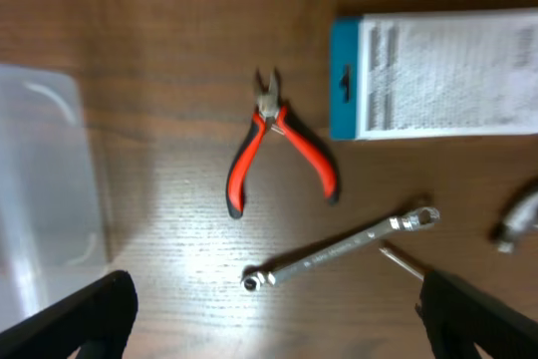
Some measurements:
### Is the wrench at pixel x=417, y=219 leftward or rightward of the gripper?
Right

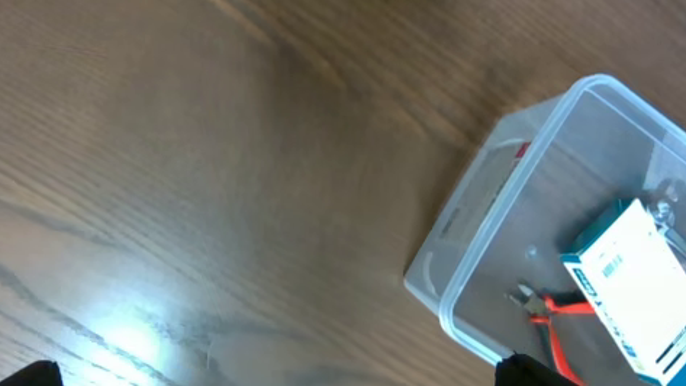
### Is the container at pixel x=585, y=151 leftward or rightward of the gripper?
Right

